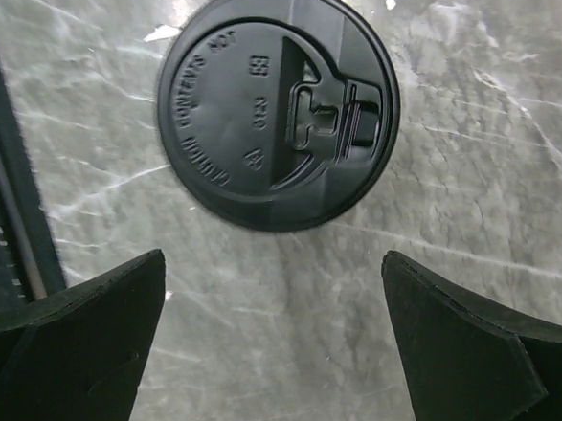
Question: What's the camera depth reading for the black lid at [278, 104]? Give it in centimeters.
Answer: 12.8

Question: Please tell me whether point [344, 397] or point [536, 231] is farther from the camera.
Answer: point [344, 397]

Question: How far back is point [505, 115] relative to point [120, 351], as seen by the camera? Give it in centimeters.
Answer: 12.1

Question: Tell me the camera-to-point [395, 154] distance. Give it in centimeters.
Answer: 24.2

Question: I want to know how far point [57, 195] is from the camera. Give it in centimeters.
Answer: 26.7

